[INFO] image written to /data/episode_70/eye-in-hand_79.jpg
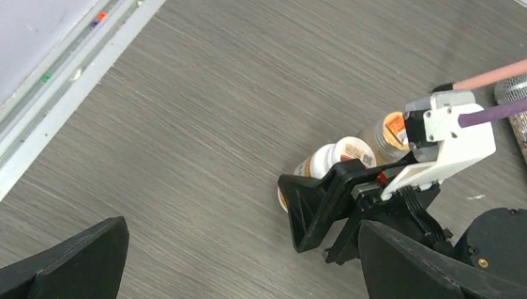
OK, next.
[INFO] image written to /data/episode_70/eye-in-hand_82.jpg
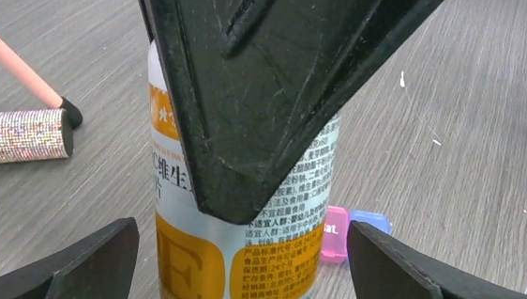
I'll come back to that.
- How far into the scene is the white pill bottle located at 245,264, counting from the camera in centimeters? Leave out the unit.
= 9.7
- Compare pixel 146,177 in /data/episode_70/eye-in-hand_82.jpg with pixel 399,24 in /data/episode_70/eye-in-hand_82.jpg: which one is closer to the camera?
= pixel 399,24 in /data/episode_70/eye-in-hand_82.jpg
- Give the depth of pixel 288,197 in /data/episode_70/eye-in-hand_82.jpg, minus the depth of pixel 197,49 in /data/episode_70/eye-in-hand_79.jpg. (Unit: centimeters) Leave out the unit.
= -36.9
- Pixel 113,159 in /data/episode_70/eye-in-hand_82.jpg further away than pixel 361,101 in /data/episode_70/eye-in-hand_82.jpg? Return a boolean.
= false
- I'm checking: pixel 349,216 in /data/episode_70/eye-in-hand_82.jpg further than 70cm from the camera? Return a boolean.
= false
